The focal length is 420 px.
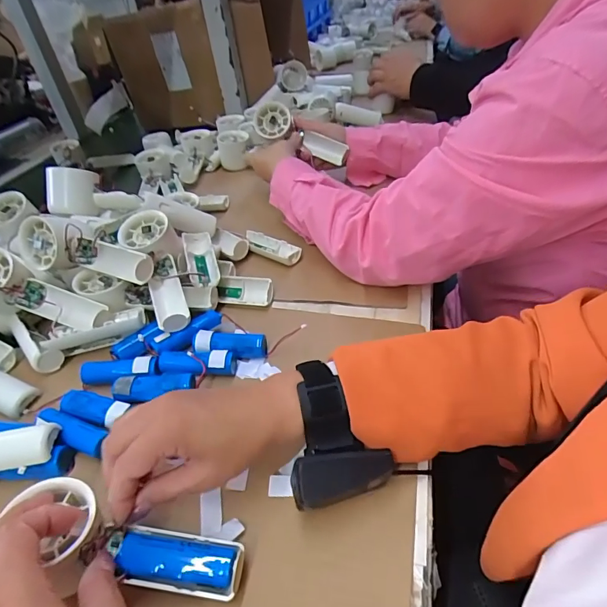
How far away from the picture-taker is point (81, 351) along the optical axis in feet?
1.436

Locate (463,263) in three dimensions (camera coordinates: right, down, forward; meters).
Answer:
(0.152, -0.038, 0.399)

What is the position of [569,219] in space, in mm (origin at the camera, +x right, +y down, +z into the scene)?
(209, -66, 332)

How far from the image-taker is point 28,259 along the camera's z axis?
456 mm

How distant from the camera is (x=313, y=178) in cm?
51.1

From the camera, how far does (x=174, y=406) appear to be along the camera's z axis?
0.906ft

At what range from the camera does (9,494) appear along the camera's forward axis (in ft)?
1.089

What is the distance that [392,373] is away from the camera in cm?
29.9

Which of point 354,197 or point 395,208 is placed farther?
point 354,197

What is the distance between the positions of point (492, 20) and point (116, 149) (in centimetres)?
99.4

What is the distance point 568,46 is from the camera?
11.75 inches

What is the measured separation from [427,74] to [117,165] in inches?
25.76

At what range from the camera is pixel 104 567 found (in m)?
0.244

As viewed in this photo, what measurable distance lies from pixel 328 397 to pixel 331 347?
0.446ft

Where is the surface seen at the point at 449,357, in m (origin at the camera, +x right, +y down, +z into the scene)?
(0.105, 0.039, 0.304)

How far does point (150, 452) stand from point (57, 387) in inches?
8.12

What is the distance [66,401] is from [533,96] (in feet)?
1.479

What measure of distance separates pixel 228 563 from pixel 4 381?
289 millimetres

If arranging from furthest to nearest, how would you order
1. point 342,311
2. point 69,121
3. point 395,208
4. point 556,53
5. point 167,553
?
point 69,121 > point 342,311 > point 395,208 > point 556,53 > point 167,553

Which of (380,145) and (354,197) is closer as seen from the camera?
(354,197)

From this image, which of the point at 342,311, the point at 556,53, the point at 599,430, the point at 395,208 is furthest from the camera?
the point at 342,311

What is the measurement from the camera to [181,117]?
991 millimetres

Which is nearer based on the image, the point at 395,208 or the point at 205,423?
the point at 205,423
